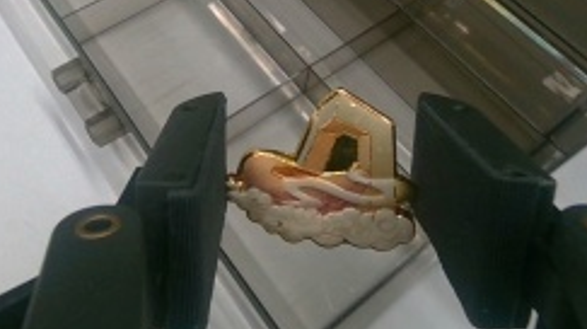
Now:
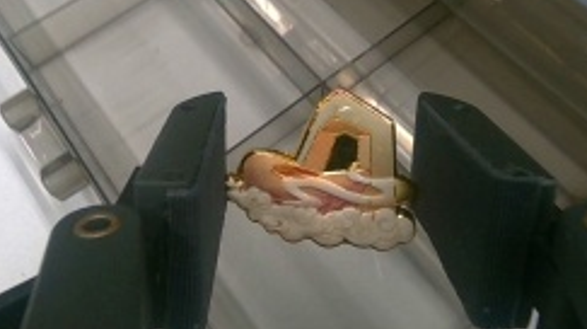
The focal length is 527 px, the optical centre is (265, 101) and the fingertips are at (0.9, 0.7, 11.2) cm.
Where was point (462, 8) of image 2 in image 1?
[419, 18]
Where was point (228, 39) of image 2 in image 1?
[230, 34]
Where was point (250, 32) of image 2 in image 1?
[250, 29]
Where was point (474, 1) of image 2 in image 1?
[429, 14]
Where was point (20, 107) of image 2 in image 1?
[67, 73]
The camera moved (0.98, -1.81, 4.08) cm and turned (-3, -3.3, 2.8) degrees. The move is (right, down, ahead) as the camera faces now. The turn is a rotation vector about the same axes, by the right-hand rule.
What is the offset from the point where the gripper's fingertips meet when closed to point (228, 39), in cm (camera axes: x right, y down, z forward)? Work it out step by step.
In image 1: (230, 34)
Lens distortion: small
With the camera's turn undone = (230, 34) rotated by (3, 3.3, -2.8) degrees = (256, 7)
Disparity in y = 7 - 39 = -32 px
Pixels from centre = 7 - 101 = -94 px
Depth = (focal length * move down - pixels from centre * move ahead) / disparity = (527 * (-1.81) - (-94) * 4.08) / (-32) = (-953.87 - (-383.52)) / (-32) = -570.35 / (-32) = 17.8 cm
Right of the camera = (x - centre x) * depth / focal length = (228 - 265) * 17.8 / 527 = -1.2 cm
Down from the camera = (y - centre y) * depth / focal length = (39 - 101) * 17.8 / 527 = -2.1 cm
From the fingertips = (right, down, depth) - fingertips = (-1.2, -2.1, 17.8) - (0.9, 0.7, 11.2) = (-2.1, -2.8, 6.6) cm
Is that point where the fingertips would close? no
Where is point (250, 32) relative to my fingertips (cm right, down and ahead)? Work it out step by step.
In image 1: (250, 29)
Lens distortion: small
With the camera's turn undone = (250, 29) rotated by (3, 3.3, -2.8) degrees = (276, 1)
Disparity in y = 1 - 32 = -31 px
Pixels from centre = 1 - 101 = -100 px
Depth = (focal length * move down - pixels from centre * move ahead) / disparity = (527 * (-1.81) - (-100) * 4.08) / (-31) = (-953.87 - (-408)) / (-31) = -545.87 / (-31) = 17.6 cm
Right of the camera = (x - centre x) * depth / focal length = (250 - 265) * 17.6 / 527 = -0.5 cm
Down from the camera = (y - centre y) * depth / focal length = (32 - 101) * 17.6 / 527 = -2.3 cm
From the fingertips = (right, down, depth) - fingertips = (-0.5, -2.3, 17.6) - (0.9, 0.7, 11.2) = (-1.4, -3.0, 6.4) cm
Is that point where the fingertips would close? no
